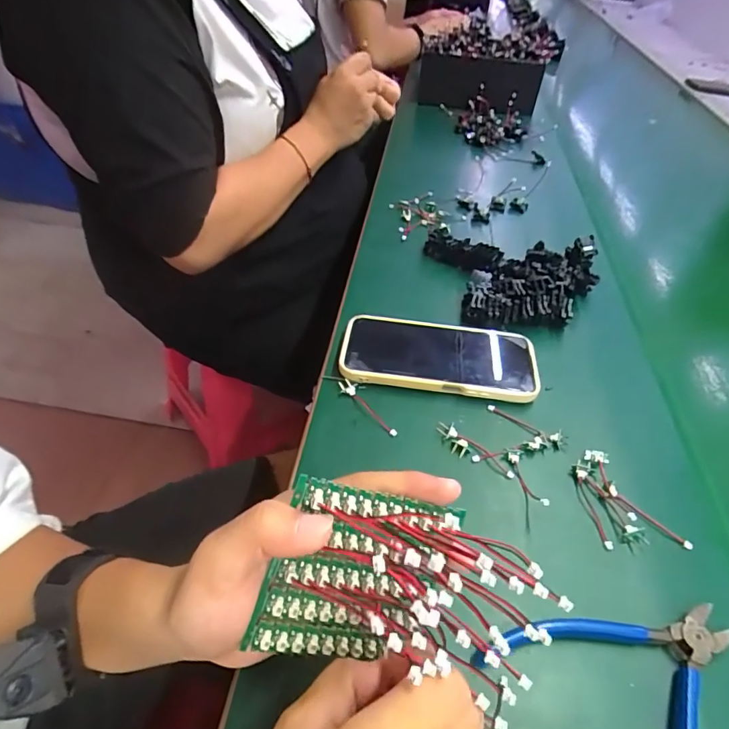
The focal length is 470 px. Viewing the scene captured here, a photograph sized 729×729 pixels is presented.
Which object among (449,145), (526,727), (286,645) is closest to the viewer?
(286,645)

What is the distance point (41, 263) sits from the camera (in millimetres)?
1698

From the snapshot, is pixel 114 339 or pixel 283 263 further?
pixel 114 339

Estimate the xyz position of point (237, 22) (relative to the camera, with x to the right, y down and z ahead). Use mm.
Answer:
(-139, -369, 531)

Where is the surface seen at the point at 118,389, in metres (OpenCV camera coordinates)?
(-0.701, 0.074, 1.325)

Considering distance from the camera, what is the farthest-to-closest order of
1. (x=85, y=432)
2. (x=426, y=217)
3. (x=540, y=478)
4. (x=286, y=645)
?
(x=85, y=432) → (x=426, y=217) → (x=540, y=478) → (x=286, y=645)

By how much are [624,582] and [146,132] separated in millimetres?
563

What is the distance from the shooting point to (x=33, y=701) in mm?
200

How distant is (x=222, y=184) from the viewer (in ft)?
1.756

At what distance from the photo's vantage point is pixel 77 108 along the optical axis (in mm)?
477

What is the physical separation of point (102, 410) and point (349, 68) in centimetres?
107.6

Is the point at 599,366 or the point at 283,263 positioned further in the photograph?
the point at 283,263

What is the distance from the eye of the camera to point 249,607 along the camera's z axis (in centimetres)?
19.7

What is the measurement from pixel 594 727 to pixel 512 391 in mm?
229

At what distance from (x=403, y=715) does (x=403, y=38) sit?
128.3 centimetres

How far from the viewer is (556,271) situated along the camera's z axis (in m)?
0.504

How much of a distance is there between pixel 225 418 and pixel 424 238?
0.693 m

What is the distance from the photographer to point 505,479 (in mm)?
348

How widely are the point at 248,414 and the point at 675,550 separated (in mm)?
893

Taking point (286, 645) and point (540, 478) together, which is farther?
point (540, 478)

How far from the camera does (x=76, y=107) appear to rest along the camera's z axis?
47.6 cm

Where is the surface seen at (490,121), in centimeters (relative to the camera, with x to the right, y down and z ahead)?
(22.1, -42.5, 86.1)

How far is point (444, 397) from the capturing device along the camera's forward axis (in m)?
0.397
